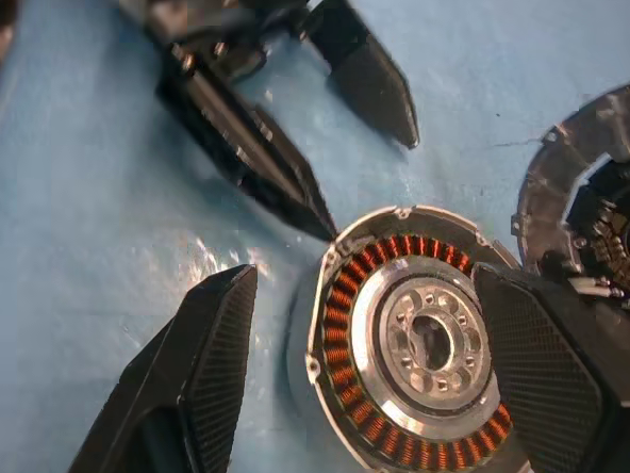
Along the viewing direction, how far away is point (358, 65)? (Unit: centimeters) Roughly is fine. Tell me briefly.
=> Looks like 20 cm.
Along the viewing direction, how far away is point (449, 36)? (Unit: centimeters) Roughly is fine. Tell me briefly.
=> Looks like 28 cm.
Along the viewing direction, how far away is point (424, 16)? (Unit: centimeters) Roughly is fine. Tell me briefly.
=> Looks like 28 cm.
